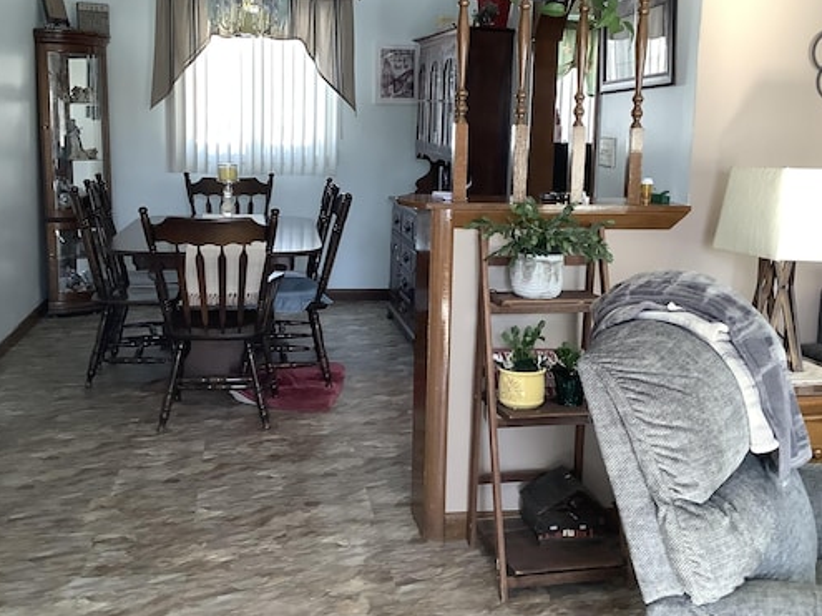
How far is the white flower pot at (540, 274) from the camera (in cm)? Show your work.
Endpoints: (509, 277), (563, 277)
Physical size ≈ 15.4 cm
Apparent size = 563 - 509 = 54 px
Focal length ≈ 880 px
Distance = focal length × physical size / apparent size = 880 × 15.4 / 54 = 251.0 cm
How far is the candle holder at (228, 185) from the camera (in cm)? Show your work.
Endpoints: (227, 163), (227, 216)
Physical size ≈ 31.5 cm
Apparent size = 216 - 163 = 53 px
Distance = focal length × physical size / apparent size = 880 × 31.5 / 53 = 523.0 cm
